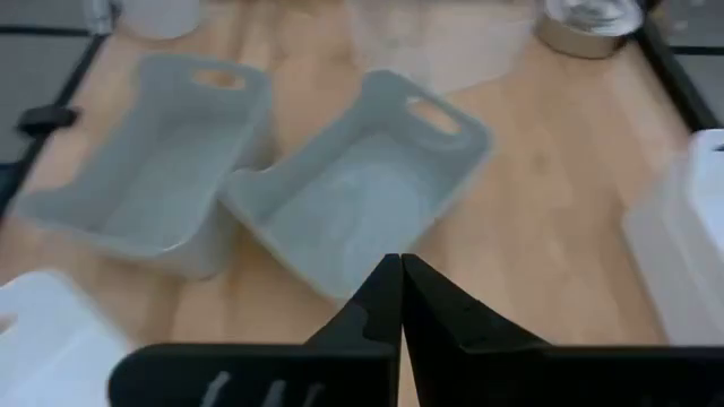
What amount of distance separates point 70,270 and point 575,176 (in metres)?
0.486

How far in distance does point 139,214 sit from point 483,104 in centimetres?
38.3

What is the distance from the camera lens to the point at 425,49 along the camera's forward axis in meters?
0.477

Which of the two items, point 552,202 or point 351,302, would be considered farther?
point 552,202

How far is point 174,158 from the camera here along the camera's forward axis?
0.377 metres

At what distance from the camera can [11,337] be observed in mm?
246

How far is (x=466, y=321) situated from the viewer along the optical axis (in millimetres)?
65

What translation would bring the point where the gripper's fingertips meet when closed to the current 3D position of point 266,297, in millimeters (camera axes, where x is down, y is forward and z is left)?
(59, 200, 94)

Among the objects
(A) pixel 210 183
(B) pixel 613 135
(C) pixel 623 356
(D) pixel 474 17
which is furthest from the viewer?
(D) pixel 474 17

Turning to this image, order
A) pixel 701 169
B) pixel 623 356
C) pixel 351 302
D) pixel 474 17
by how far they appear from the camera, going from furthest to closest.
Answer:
pixel 474 17 → pixel 701 169 → pixel 351 302 → pixel 623 356

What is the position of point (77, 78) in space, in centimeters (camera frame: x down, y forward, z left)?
(-15.2, 43.7, 34.6)

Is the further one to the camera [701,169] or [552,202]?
[552,202]

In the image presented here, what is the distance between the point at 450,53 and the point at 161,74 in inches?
13.36

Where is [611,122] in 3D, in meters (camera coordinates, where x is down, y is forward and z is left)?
(-0.095, 0.420, -0.284)

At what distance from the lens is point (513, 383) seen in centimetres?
4.2

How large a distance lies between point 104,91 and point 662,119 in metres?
0.654

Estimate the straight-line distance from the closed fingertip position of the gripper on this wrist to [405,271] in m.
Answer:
0.018

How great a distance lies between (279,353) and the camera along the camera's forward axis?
0.035 metres

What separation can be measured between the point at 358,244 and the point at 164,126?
0.808ft

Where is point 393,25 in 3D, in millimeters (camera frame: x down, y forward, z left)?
(-246, 502, -38)

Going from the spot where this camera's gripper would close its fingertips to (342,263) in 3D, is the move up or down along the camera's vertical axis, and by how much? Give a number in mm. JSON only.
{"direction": "down", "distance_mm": 33}

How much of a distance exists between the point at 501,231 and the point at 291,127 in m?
0.244

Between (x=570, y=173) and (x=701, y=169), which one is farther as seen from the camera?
(x=570, y=173)

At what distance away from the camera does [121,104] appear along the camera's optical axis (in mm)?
417

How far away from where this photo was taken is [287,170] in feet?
1.069

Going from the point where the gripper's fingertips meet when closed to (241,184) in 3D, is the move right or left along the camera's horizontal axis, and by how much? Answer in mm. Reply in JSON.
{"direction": "left", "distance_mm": 105}

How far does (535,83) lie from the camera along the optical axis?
451mm
